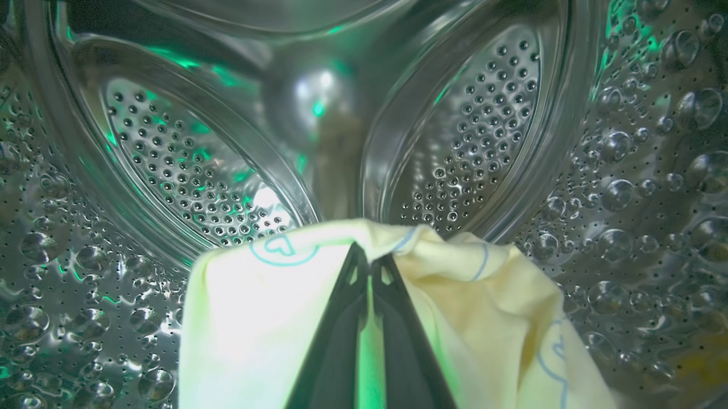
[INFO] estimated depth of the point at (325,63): 10 in.
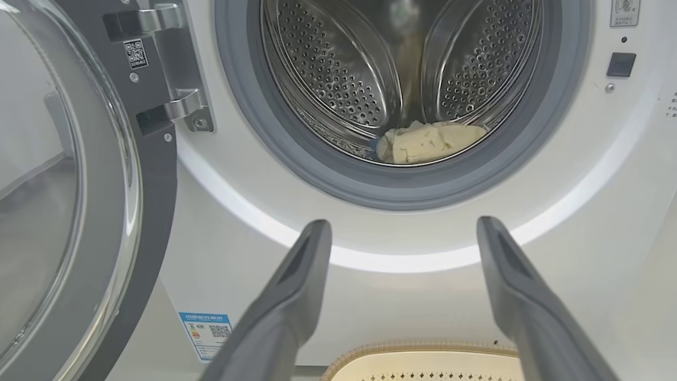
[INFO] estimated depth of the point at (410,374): 18 in.
